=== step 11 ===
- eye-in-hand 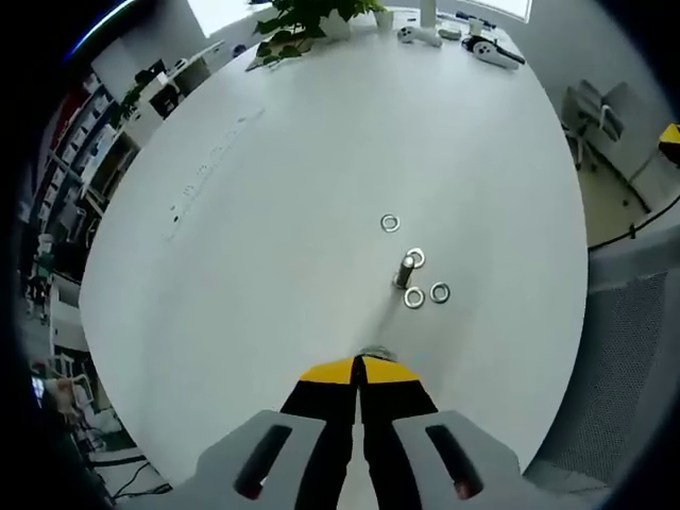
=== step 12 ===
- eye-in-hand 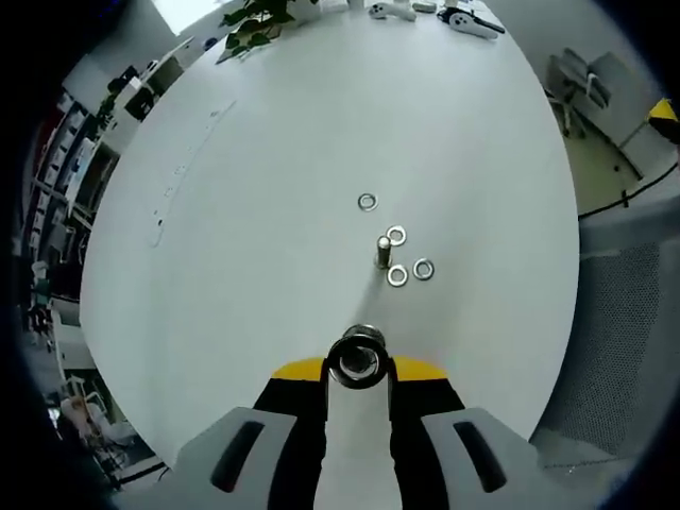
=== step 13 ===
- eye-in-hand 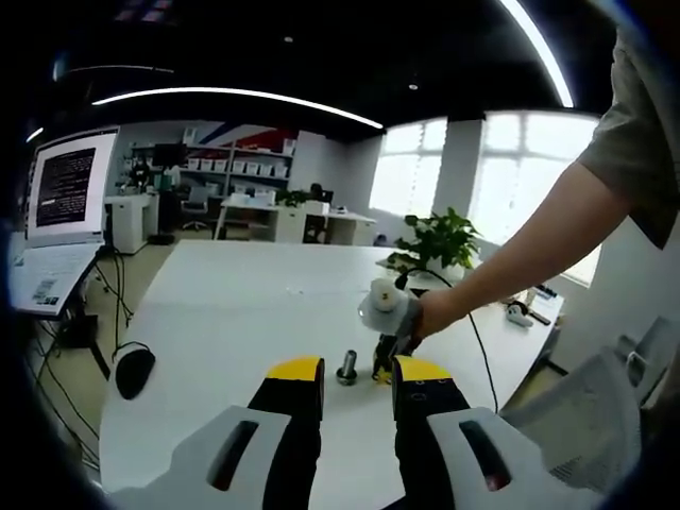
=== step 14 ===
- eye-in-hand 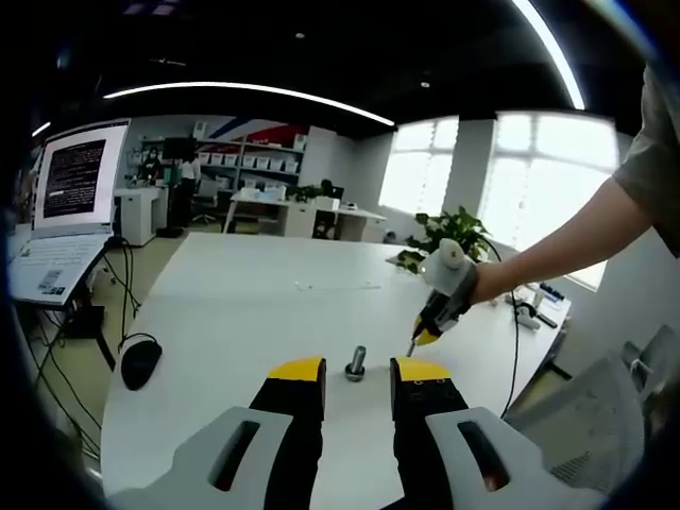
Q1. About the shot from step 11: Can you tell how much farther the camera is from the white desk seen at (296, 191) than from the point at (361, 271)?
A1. about 0.040 meters

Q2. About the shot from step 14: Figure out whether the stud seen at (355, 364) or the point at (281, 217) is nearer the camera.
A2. the stud seen at (355, 364)

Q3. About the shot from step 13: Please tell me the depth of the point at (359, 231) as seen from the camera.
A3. about 3.567 meters

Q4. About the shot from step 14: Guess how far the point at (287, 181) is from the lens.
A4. about 5.277 meters

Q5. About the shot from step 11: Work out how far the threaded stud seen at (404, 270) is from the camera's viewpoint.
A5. about 0.160 meters

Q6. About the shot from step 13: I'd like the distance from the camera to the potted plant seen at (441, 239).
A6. about 1.027 meters

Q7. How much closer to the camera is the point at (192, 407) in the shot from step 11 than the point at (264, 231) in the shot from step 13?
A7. 3.753 meters

